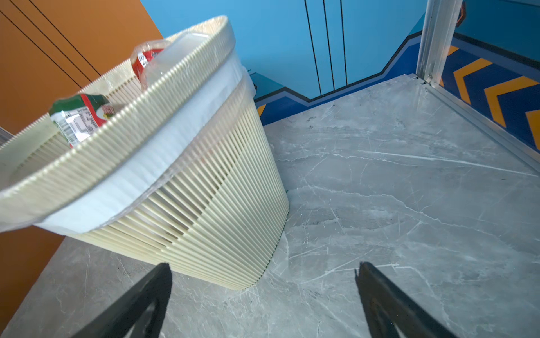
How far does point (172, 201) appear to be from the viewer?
0.152 metres

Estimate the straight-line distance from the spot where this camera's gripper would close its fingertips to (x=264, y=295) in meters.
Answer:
0.249

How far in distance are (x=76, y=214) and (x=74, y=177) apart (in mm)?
29

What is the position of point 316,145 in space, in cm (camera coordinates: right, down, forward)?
(12.7, -4.2, 45.5)

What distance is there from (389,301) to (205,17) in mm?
524

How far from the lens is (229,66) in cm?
17.9

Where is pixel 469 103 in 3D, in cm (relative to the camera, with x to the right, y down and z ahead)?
(46.3, -12.6, 42.4)

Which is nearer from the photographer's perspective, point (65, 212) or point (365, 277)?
point (365, 277)

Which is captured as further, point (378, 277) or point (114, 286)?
point (114, 286)

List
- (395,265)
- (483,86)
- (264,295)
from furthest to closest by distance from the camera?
(483,86)
(264,295)
(395,265)

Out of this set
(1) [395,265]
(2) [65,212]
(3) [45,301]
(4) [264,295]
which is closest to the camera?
(2) [65,212]

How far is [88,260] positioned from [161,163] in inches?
23.18

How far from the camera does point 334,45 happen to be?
46.6cm

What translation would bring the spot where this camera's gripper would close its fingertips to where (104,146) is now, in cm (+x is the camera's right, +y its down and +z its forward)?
(-8.8, -6.0, 1.1)

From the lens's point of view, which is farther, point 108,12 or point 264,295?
point 108,12

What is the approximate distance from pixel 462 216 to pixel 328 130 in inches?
10.99

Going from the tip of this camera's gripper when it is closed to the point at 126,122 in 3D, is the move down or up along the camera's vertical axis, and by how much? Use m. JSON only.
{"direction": "up", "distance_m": 0.073}

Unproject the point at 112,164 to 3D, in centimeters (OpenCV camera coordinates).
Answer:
(-8.9, 0.0, 11.1)

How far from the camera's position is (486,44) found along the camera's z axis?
0.358m

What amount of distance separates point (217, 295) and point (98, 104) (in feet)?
1.051

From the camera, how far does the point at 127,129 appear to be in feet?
0.368

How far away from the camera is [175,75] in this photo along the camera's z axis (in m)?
0.129

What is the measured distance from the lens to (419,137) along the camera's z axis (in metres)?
0.369

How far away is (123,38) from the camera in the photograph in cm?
43.4

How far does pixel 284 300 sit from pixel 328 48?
1.684ft

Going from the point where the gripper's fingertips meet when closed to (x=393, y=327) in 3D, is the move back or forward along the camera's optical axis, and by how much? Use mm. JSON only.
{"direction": "back", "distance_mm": 18}

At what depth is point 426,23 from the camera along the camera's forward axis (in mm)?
434
